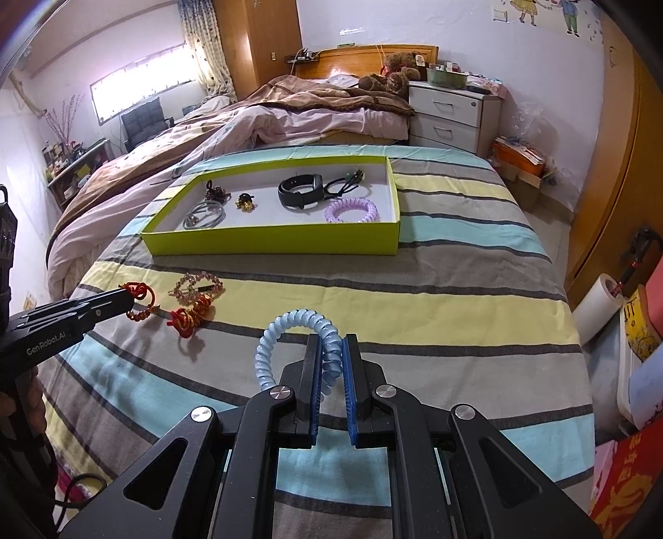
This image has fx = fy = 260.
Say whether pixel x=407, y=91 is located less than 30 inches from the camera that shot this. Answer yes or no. no
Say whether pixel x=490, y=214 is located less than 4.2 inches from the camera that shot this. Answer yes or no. no
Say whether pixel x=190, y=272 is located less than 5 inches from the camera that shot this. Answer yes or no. no
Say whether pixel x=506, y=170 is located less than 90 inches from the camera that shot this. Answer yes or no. yes
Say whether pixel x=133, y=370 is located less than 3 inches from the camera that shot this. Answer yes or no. no
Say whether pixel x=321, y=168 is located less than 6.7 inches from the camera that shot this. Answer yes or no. no
